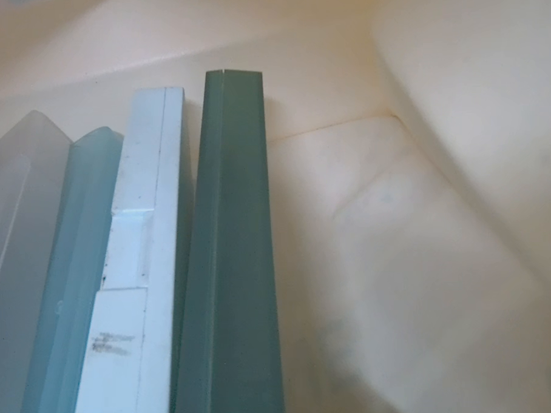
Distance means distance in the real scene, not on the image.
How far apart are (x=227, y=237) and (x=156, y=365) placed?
0.039 meters

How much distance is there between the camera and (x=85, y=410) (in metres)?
0.102

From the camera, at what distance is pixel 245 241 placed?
0.123 metres

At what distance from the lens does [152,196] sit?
0.493 ft

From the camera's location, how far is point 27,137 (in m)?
0.189

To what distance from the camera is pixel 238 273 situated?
115 mm

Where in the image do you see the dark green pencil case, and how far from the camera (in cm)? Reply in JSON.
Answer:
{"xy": [233, 233], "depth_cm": 12.4}

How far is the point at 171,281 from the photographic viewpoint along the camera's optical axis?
0.126 m

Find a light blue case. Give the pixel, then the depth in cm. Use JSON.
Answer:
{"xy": [132, 265], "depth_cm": 13.1}

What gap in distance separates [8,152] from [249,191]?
5.20 inches

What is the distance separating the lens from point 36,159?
0.182m

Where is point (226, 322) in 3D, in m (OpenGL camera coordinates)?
(-0.013, -0.028, -0.104)

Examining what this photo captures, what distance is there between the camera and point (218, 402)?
0.091m

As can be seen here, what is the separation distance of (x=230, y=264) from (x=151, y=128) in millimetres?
85

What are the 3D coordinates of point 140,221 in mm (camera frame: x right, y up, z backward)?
(-49, -5, -143)

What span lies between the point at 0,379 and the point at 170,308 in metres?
0.069
